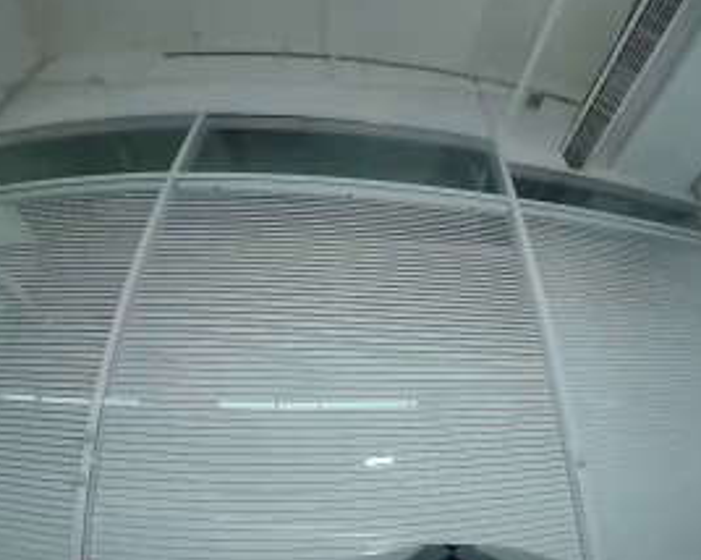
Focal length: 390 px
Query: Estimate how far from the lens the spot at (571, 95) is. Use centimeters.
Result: 210 cm
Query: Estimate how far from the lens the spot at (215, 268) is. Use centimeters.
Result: 124 cm
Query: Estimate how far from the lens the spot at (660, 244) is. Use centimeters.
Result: 143 cm
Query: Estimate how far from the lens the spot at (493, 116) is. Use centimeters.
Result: 187 cm
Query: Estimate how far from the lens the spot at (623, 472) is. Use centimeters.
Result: 87 cm
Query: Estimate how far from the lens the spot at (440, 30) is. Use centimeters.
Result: 193 cm
